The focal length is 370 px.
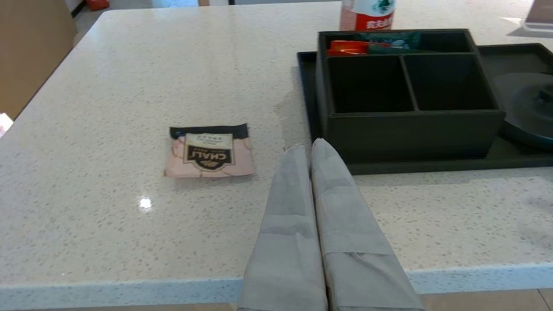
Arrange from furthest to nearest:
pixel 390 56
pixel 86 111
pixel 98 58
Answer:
pixel 98 58 → pixel 86 111 → pixel 390 56

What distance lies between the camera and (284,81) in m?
0.516

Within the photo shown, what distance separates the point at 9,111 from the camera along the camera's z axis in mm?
1986

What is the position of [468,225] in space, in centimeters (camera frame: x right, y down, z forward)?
(16.9, 6.1, 32.2)

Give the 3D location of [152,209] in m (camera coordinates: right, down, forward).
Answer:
(-0.117, 0.051, 0.345)

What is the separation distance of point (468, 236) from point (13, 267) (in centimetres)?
38.6

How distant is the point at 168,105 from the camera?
0.478 meters

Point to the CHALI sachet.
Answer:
(210, 151)

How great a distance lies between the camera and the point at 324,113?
1.212 ft

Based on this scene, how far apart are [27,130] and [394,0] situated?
0.461m

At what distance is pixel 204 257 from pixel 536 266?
10.63 inches

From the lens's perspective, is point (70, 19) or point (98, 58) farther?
point (70, 19)

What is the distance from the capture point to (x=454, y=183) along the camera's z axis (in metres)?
0.361

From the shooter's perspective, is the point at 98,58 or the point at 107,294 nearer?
the point at 107,294

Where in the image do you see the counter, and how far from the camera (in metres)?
[80, 81], 0.530 metres

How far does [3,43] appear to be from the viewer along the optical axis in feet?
6.511

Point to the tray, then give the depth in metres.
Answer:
[535, 161], 0.367 metres

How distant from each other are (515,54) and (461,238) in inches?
14.77

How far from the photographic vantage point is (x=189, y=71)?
1.782 ft

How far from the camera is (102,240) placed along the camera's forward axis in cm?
32.1
